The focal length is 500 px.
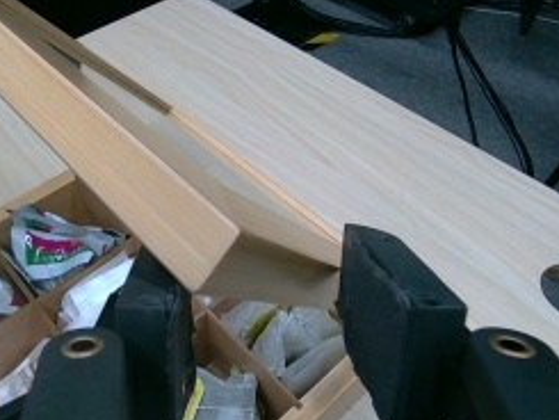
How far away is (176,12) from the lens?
2.014 feet

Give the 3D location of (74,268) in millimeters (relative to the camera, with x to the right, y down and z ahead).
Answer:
(-122, 35, 281)

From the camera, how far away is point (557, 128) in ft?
4.919

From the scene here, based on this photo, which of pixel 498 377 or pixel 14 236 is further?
pixel 14 236

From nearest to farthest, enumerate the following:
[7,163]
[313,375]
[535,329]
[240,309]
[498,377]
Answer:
[498,377]
[313,375]
[240,309]
[535,329]
[7,163]

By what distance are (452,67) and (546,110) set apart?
30.4cm

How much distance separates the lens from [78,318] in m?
0.274

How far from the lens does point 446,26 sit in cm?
180.4

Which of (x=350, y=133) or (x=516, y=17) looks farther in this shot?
(x=516, y=17)

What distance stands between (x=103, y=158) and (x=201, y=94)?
44.6 centimetres

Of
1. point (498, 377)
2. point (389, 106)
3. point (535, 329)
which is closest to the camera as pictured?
point (498, 377)

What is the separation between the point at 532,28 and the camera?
1.837m

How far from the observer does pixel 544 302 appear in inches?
14.83

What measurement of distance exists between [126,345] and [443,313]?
0.151 ft

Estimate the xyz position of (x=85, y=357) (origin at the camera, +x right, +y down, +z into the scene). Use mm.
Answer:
(-27, 20, 65)

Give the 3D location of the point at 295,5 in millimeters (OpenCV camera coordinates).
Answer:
(47, -685, 1709)

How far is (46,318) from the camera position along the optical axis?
0.260m

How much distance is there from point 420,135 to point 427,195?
0.251 feet

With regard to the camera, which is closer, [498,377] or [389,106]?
[498,377]

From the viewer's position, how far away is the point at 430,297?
0.076 m

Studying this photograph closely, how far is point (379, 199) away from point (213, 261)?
372 millimetres

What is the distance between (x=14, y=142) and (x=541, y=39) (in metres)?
1.827

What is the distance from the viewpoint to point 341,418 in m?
0.309
